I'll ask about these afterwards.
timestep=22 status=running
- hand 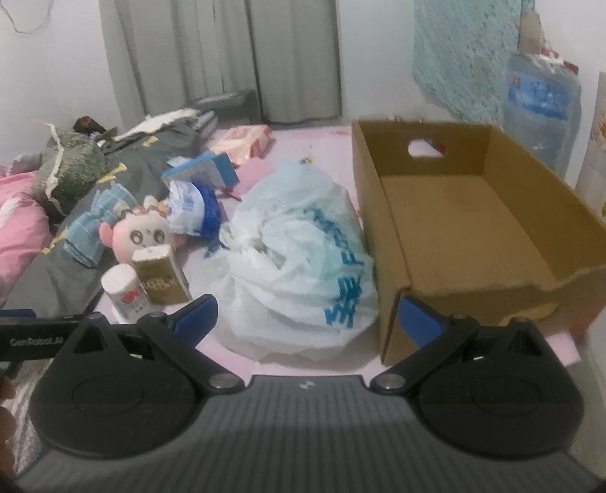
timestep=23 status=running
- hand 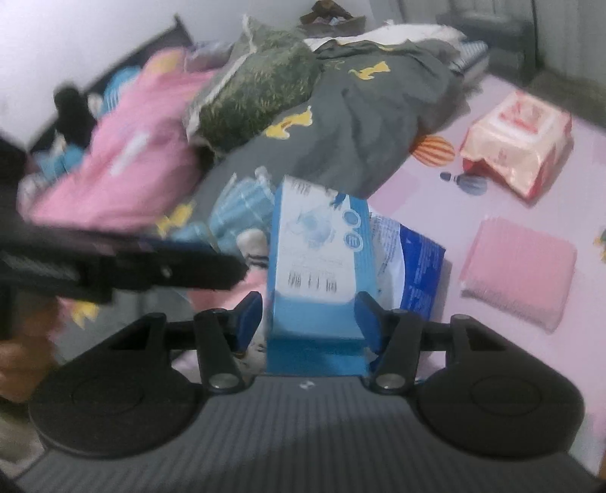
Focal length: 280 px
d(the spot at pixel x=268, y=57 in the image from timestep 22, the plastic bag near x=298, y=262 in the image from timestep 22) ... 240.9 cm
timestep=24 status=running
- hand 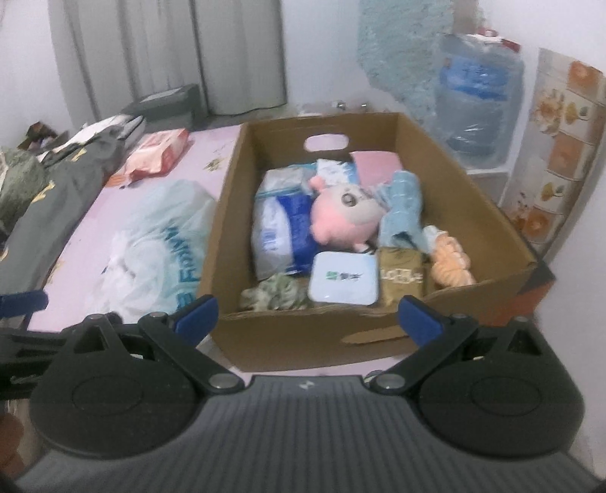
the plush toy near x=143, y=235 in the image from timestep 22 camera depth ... 33.8 cm
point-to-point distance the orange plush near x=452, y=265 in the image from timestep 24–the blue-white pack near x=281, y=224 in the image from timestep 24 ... 21.7 cm
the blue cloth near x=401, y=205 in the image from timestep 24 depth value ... 37.0 cm
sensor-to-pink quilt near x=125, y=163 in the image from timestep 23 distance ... 42.1 cm
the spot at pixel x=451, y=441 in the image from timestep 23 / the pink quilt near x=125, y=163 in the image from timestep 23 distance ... 55.3 cm
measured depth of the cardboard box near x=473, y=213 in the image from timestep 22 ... 42.2 cm
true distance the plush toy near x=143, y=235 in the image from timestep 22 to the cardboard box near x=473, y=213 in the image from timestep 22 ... 51.2 cm
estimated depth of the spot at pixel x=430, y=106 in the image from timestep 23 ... 35.4 cm
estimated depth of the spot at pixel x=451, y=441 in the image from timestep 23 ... 3.8 cm
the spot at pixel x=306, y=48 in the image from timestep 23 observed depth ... 58.5 cm
